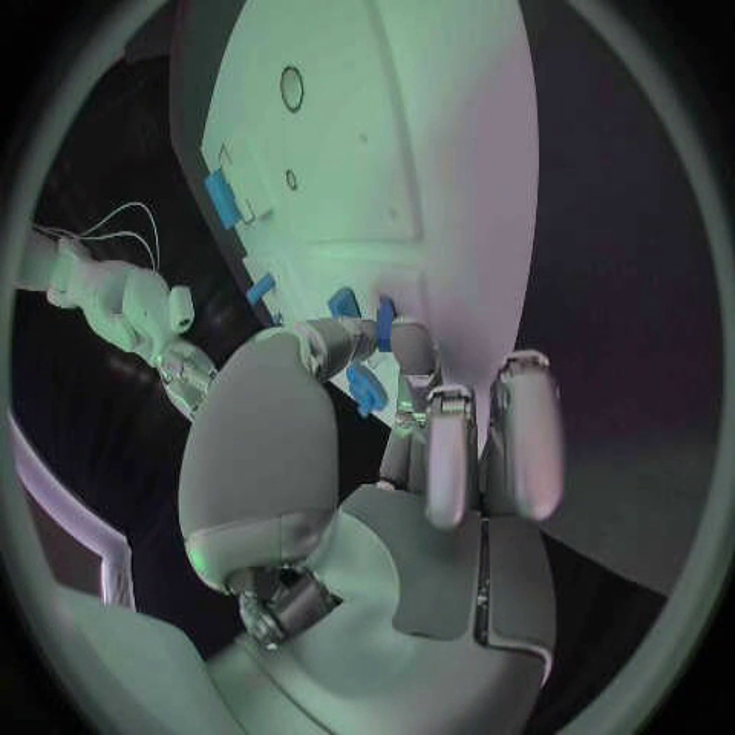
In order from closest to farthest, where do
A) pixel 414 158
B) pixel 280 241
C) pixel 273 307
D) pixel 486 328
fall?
pixel 414 158
pixel 486 328
pixel 280 241
pixel 273 307

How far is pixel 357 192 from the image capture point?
0.297 feet

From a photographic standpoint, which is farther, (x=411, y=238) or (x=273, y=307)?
(x=273, y=307)

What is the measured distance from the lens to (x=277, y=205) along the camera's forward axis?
149 mm

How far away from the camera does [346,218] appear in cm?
10.5

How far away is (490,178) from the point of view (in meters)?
0.06

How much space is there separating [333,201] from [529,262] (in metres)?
0.10

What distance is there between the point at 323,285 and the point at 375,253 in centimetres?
7.5

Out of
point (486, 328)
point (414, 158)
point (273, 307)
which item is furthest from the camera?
point (273, 307)

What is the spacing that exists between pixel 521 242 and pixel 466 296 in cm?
3.5

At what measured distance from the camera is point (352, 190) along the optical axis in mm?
92

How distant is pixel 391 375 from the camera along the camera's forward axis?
19.6 cm

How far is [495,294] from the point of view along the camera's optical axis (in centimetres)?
8.1

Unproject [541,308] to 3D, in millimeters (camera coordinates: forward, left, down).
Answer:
(69, -73, -20)

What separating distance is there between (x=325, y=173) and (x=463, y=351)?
114mm

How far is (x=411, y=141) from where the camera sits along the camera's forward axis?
63mm

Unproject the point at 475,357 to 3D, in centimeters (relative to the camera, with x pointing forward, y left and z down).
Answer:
(11.0, -6.1, -0.4)

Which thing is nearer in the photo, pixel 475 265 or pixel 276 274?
pixel 475 265

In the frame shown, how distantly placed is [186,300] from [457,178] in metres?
0.39

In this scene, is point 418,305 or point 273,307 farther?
point 273,307

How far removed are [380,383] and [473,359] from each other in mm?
124

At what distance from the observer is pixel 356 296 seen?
14.9cm

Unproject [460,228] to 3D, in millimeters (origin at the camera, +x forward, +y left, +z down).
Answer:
(75, -38, -47)
